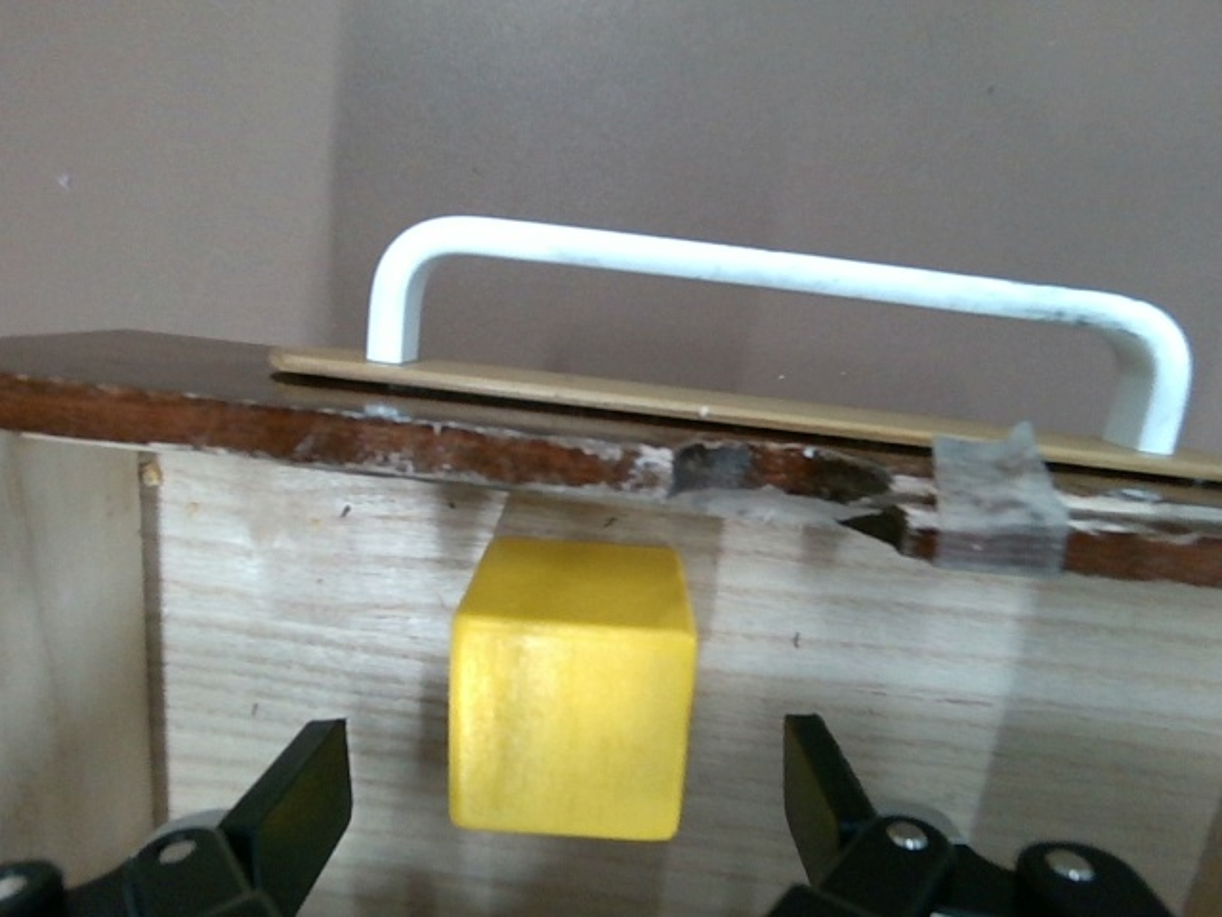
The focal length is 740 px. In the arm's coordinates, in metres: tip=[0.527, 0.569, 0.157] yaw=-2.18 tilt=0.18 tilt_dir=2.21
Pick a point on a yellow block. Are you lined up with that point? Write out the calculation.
Yellow block: at (569, 688)
Going straight down, the gripper lands at: (567, 730)
Offset right in the picture ≈ 0.003 m
Offset up in the picture ≈ 0.023 m
Picture right, in the arm's axes = (cos(yaw), sin(yaw)) = (cos(-2.18), sin(-2.18)) = (-0.572, -0.820)
Picture up, in the arm's axes = (-sin(yaw), cos(yaw)) = (0.820, -0.572)
Move = offset right × picture right + offset up × picture up = 0.003 × (-0.572, -0.820) + 0.023 × (0.820, -0.572) = (0.017, -0.016) m
New position = tip + move = (0.527, 0.569) + (0.017, -0.016) = (0.544, 0.553) m
Distance to move = √(0.017² + (-0.016)²) = 0.023 m
Lined up (within 0.02 m)? 0.023 ≥ 0.02, so no
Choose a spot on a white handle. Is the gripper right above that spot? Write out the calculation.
White handle: at (764, 279)
Going straight down, the gripper lands at: (567, 730)
Offset right in the picture ≈ 0.040 m
Offset up in the picture ≈ 0.096 m
Picture right, in the arm's axes = (cos(yaw), sin(yaw)) = (cos(-2.18), sin(-2.18)) = (-0.572, -0.820)
Picture up, in the arm's axes = (-sin(yaw), cos(yaw)) = (0.820, -0.572)
Move = offset right × picture right + offset up × picture up = 0.040 × (-0.572, -0.820) + 0.096 × (0.820, -0.572) = (0.056, -0.088) m
New position = tip + move = (0.527, 0.569) + (0.056, -0.088) = (0.583, 0.481) m
Distance to move = √(0.056² + (-0.088)²) = 0.104 m
Lined up (within 0.02 m)? 0.104 ≥ 0.02, so no
